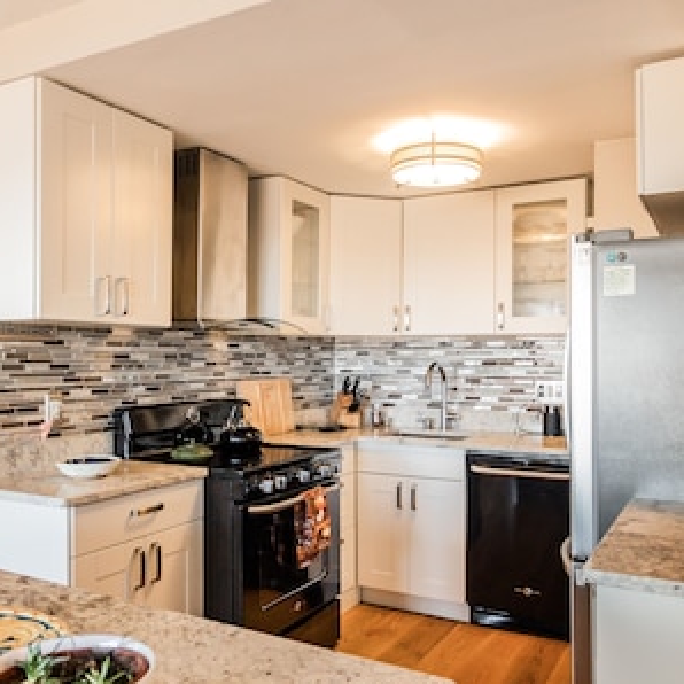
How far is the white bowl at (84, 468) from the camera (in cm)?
266.2
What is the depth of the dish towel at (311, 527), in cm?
319.1
